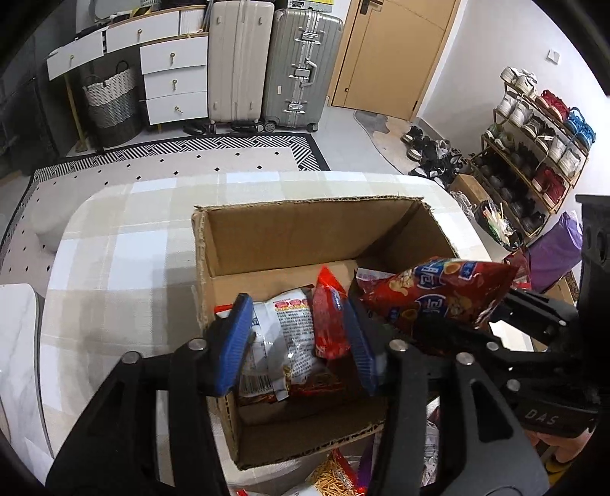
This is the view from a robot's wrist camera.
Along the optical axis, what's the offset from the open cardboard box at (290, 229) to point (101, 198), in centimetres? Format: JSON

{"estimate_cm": 8.0}

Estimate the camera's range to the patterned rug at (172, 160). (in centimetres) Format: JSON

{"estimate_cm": 123.0}

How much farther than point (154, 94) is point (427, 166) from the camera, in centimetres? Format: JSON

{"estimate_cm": 54.0}

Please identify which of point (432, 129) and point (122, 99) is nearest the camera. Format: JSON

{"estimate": "point (122, 99)"}

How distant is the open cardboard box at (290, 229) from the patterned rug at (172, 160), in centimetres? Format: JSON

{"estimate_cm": 138.6}

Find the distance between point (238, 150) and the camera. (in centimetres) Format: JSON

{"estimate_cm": 138.1}

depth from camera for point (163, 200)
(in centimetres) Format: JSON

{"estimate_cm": 28.7}

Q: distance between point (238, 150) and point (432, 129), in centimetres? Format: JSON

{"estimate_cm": 244.9}

